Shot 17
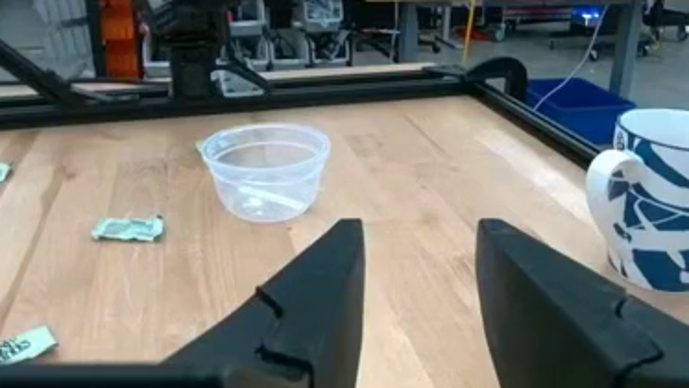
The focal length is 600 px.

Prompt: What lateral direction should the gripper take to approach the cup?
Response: right

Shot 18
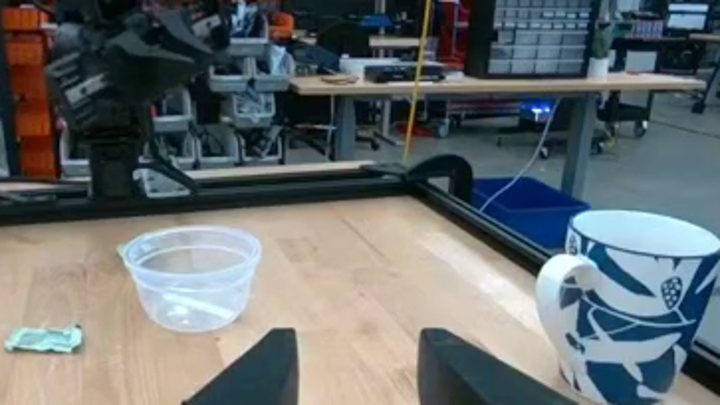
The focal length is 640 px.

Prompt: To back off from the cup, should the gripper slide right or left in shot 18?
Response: left

